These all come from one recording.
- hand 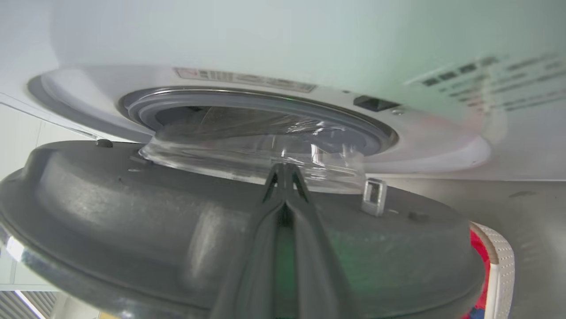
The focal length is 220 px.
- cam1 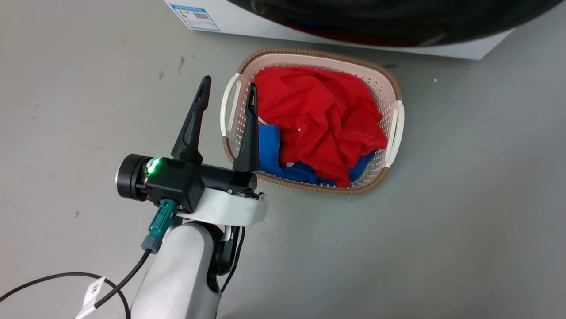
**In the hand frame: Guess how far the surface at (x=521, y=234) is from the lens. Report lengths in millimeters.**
392

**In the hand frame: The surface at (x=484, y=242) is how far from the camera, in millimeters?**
329

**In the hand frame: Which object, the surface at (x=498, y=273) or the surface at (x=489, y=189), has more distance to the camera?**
surface at (x=489, y=189)

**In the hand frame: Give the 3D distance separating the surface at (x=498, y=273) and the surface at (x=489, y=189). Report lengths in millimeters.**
214

